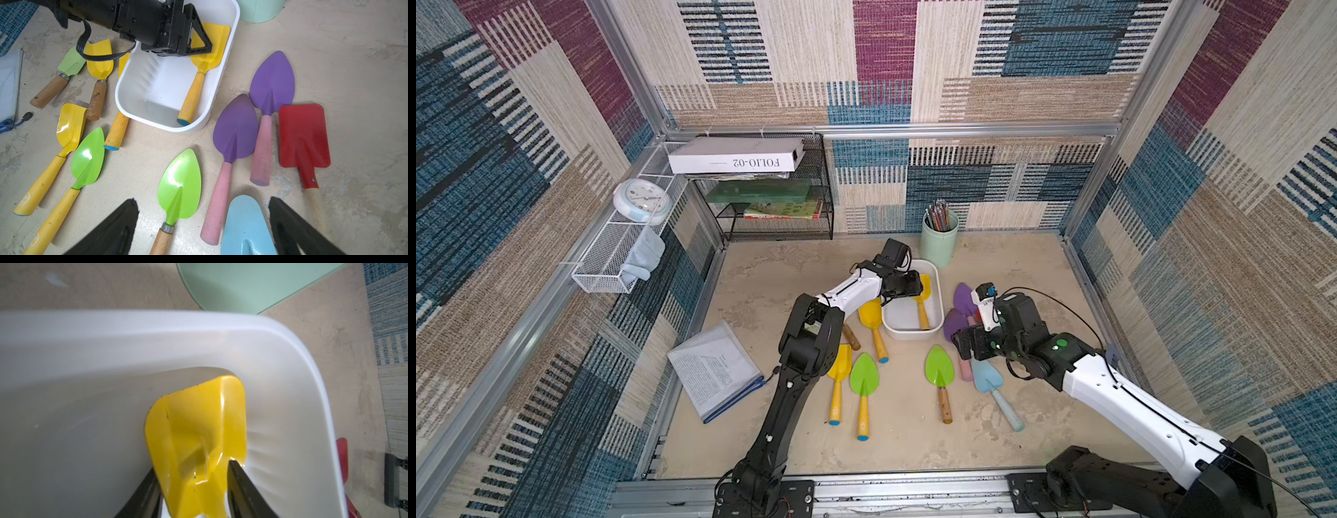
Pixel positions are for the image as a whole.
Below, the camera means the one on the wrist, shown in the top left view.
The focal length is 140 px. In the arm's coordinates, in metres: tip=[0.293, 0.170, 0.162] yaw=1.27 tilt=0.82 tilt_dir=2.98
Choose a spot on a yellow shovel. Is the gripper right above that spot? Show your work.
Yellow shovel: pixel (192, 97)
Where the gripper would land: (214, 193)
Gap right in the image ≈ -0.038 m
Gap up in the image ≈ 0.153 m
Image right, in the arm's axes = (cos(yaw), sin(yaw)) = (cos(1.27), sin(1.27)) = (0.296, 0.955)
Image up, in the arm's axes = (-sin(yaw), cos(yaw)) = (-0.955, 0.296)
Move = gap right × image right + gap up × image up = -0.038 × (0.296, 0.955) + 0.153 × (-0.955, 0.296) = (-0.157, 0.009) m
New position = tip + move = (0.293, 0.170) + (-0.157, 0.009) = (0.136, 0.179) m
Length of the move = √((-0.157)² + 0.009²) = 0.157 m
Lined up (within 0.02 m)? 0.157 ≥ 0.02, so no
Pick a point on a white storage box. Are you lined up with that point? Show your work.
White storage box: pixel (159, 88)
Where the gripper would land: (214, 193)
Gap right in the image ≈ -0.114 m
Gap up in the image ≈ 0.188 m
Image right, in the arm's axes = (cos(yaw), sin(yaw)) = (cos(1.27), sin(1.27)) = (0.296, 0.955)
Image up, in the arm's axes = (-sin(yaw), cos(yaw)) = (-0.955, 0.296)
Move = gap right × image right + gap up × image up = -0.114 × (0.296, 0.955) + 0.188 × (-0.955, 0.296) = (-0.213, -0.053) m
New position = tip + move = (0.293, 0.170) + (-0.213, -0.053) = (0.080, 0.117) m
Length of the move = √((-0.213)² + (-0.053)²) = 0.219 m
Lined up (within 0.02 m)? 0.219 ≥ 0.02, so no
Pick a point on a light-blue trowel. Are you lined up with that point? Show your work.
Light-blue trowel: pixel (245, 225)
Where the gripper would land: (214, 193)
Gap right in the image ≈ 0.044 m
Gap up in the image ≈ -0.040 m
Image right, in the arm's axes = (cos(yaw), sin(yaw)) = (cos(1.27), sin(1.27)) = (0.296, 0.955)
Image up, in the arm's axes = (-sin(yaw), cos(yaw)) = (-0.955, 0.296)
Move = gap right × image right + gap up × image up = 0.044 × (0.296, 0.955) + (-0.040) × (-0.955, 0.296) = (0.051, 0.030) m
New position = tip + move = (0.293, 0.170) + (0.051, 0.030) = (0.344, 0.200) m
Length of the move = √(0.051² + 0.030²) = 0.059 m
Lined up (within 0.02 m)? 0.059 ≥ 0.02, so no
